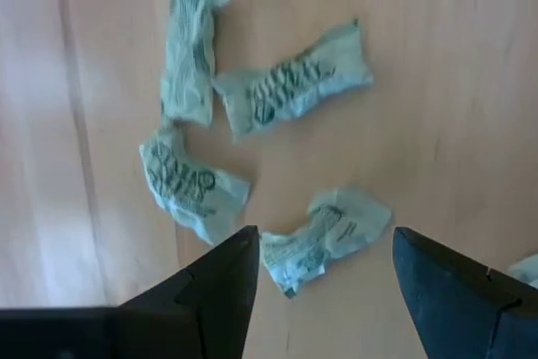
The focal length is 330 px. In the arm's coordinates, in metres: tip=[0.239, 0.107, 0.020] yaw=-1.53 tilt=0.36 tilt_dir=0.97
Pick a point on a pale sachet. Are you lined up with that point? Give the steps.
Pale sachet: at (269, 96)
Where the gripper would land: (336, 229)
Gap right in the picture ≈ -0.022 m
Gap up in the picture ≈ 0.049 m
Picture right, in the arm's axes = (cos(yaw), sin(yaw)) = (cos(-1.53), sin(-1.53)) = (0.041, -0.999)
Picture up, in the arm's axes = (-sin(yaw), cos(yaw)) = (0.999, 0.041)
Move = gap right × picture right + gap up × picture up = -0.022 × (0.041, -0.999) + 0.049 × (0.999, 0.041) = (0.048, 0.024) m
Goal = tip + move = (0.239, 0.107) + (0.048, 0.024) = (0.287, 0.131) m
Distance to move = √(0.048² + 0.024²) = 0.054 m
Lined up (within 0.02 m)? 0.054 ≥ 0.02, so no
